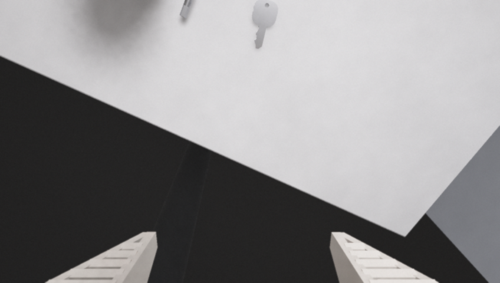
If I want the fingers aimed exactly at the key, how do I shift them without going forward?
1) right: 18 millimeters, then up: 86 millimeters
2) right: 18 millimeters, then down: 86 millimeters
Answer:
1
Measure the sideways offset of the surface at (213, 1) from the jaws.
1) right: 29 millimeters
2) left: 29 millimeters
Answer:
2
Which way is the surface at (160, 30) from the fingertips, left or right, and how far?
1) left: 82 millimeters
2) right: 82 millimeters
Answer:
1
Moving forward 100 millimeters along where it's aimed, does the hand stay short of the key?
1) Yes
2) No
Answer:
1
How close are the fingertips to the surface at (393, 206), distance-wise?
1) 214 millimeters
2) 320 millimeters
Answer:
2
Say the depth of the surface at (213, 1).
1) 295 millimeters
2) 444 millimeters
Answer:
1
